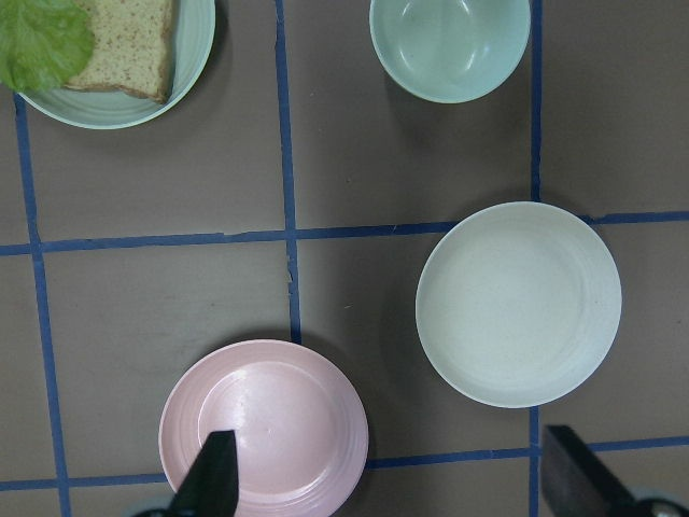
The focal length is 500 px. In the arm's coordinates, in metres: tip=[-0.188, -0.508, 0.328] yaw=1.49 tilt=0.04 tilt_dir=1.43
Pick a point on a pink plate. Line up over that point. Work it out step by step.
Pink plate: at (293, 408)
Spot straight below the gripper: (345, 280)
Gap right in the picture ≈ -0.055 m
Gap up in the picture ≈ -0.132 m
Picture right, in the arm's axes = (cos(yaw), sin(yaw)) = (cos(1.49), sin(1.49)) = (0.081, 0.997)
Picture up, in the arm's axes = (-sin(yaw), cos(yaw)) = (-0.997, 0.081)
Move = gap right * picture right + gap up * picture up = -0.055 * (0.081, 0.997) + (-0.132) * (-0.997, 0.081) = (0.127, -0.066) m
New position = tip + move = (-0.188, -0.508) + (0.127, -0.066) = (-0.061, -0.574) m
Distance to move = sqrt(0.127^2 + (-0.066)^2) = 0.143 m
Lined up before moving (within 0.02 m)? 0.143 >= 0.02, so no
